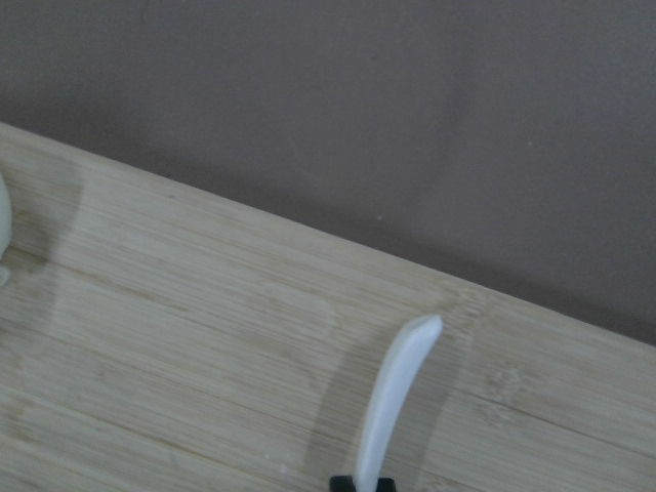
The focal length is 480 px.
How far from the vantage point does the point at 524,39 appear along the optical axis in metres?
0.16

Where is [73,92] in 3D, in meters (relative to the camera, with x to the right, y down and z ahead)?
(-0.093, -0.057, 0.173)

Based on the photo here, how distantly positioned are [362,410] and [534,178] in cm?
9.9

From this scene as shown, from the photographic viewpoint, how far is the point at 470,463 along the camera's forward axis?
161 mm

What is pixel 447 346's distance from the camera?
0.16 metres

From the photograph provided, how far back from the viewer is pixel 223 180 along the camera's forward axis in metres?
0.17

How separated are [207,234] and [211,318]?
0.093ft

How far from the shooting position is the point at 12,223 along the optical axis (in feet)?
0.53

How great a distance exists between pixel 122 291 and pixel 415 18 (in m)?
0.14

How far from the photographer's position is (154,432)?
0.546 feet

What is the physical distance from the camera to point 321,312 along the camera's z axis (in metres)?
0.16

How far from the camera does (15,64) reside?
173 mm

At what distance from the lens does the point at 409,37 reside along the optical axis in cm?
16.4

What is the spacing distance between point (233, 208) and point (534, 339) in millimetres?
108

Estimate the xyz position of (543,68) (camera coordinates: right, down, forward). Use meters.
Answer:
(0.073, -0.062, 0.162)

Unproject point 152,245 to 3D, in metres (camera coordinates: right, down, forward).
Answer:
(-0.059, -0.001, 0.161)

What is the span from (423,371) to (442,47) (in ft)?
0.36
